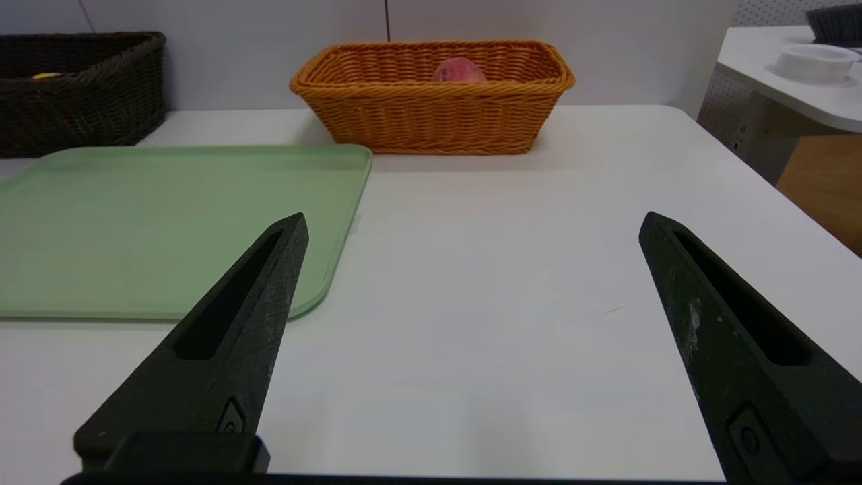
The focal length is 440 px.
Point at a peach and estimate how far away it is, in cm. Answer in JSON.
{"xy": [458, 70], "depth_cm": 49.8}
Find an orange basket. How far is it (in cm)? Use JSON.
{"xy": [431, 114], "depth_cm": 44.8}
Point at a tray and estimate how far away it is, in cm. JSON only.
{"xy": [134, 222], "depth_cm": 39.5}
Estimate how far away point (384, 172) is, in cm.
46.4
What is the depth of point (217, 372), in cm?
7.0
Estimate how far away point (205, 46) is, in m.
0.600
